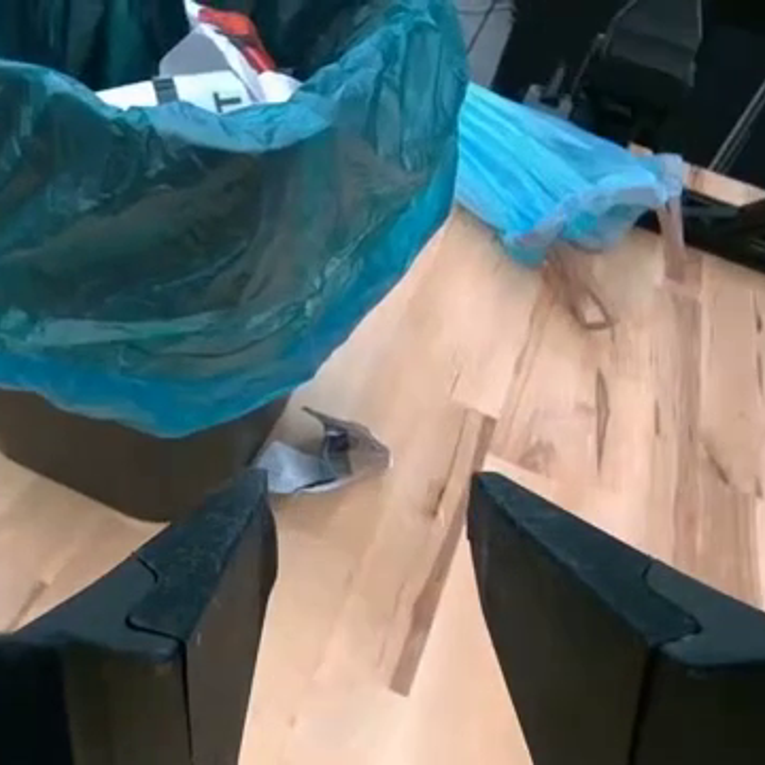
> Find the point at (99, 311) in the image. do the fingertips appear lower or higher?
The fingertips are lower in the image.
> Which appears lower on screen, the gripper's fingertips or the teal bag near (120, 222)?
In the image, the gripper's fingertips appear lower than the teal bag near (120, 222).
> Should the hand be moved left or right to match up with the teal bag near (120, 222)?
Hmm, left.
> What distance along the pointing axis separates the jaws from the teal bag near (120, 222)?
About 9.8 cm.
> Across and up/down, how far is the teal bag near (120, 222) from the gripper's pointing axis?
It's 6.4 cm left and 3.4 cm up.
